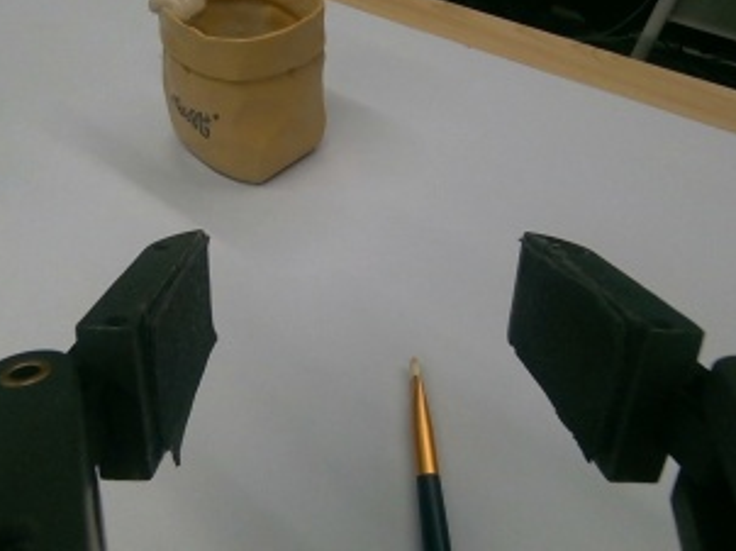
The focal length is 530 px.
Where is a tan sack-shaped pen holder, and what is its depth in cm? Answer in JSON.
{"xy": [244, 54], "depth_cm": 21.4}
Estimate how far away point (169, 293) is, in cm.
8.1
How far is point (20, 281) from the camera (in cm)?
22.7
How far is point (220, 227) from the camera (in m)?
0.248
